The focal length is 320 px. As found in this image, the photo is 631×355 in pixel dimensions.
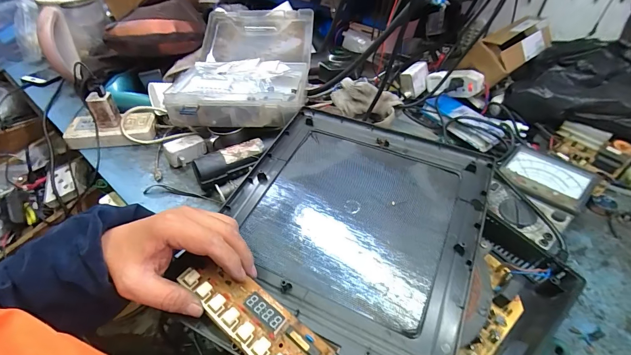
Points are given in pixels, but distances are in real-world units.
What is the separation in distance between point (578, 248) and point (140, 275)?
0.560 m

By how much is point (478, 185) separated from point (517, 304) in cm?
14.5

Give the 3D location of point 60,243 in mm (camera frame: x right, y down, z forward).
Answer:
(-253, 66, 313)

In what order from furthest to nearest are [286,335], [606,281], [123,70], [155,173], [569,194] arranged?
[123,70], [155,173], [569,194], [606,281], [286,335]

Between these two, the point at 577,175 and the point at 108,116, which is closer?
the point at 577,175

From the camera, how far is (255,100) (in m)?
0.519

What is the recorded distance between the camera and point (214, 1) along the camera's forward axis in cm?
104.9

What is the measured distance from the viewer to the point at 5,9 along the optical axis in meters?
0.826

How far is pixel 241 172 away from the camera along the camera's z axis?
513 millimetres

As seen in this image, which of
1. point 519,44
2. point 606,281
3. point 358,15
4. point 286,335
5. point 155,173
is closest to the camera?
point 286,335

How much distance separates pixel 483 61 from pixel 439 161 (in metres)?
0.329

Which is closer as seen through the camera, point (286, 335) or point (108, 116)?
point (286, 335)

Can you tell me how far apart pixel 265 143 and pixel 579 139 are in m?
0.563

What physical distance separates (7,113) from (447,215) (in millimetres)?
1107

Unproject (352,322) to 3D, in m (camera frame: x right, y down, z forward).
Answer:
(0.037, 0.143, 0.310)

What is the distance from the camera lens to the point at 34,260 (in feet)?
0.984

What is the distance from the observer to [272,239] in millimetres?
381

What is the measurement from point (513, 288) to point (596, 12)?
1.994 feet

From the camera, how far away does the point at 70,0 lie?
0.666m

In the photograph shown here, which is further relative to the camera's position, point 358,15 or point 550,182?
point 358,15

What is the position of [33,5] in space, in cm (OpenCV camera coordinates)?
(-73.7, -45.0, 82.3)

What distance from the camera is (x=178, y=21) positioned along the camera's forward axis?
624 mm

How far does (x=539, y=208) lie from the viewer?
0.443 meters
